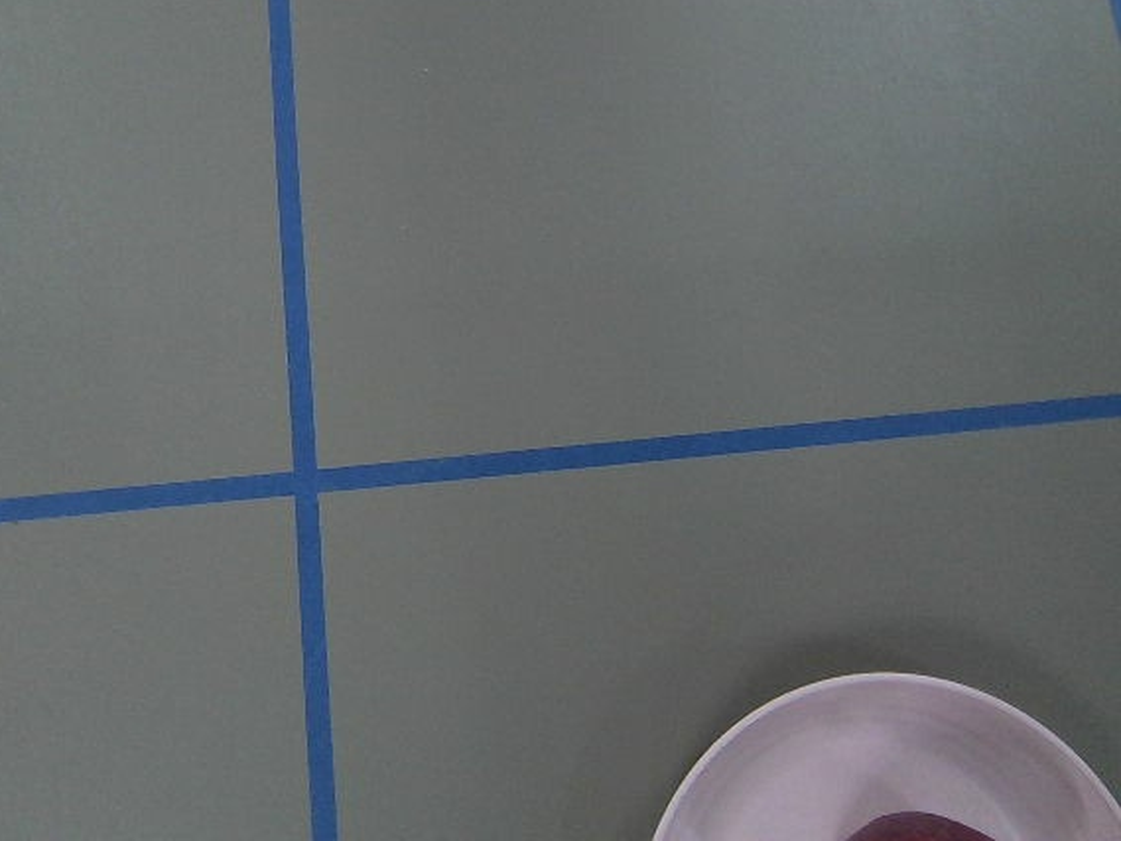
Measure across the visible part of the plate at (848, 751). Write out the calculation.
Real size ≈ 14.7 cm
Edges: (702, 757), (1078, 757)
Size in pixels = 1078 − 702 = 376 px
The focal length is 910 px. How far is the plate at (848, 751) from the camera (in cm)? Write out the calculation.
Depth = focal length × real size / size in pixels = 910 × 14.7 / 376 = 35.6 cm
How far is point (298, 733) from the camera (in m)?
0.378
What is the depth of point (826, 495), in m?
0.395
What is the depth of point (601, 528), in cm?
39.3
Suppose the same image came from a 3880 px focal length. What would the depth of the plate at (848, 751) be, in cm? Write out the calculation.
Depth = focal length × real size / size in pixels = 3880 × 14.7 / 376 = 151.7 cm
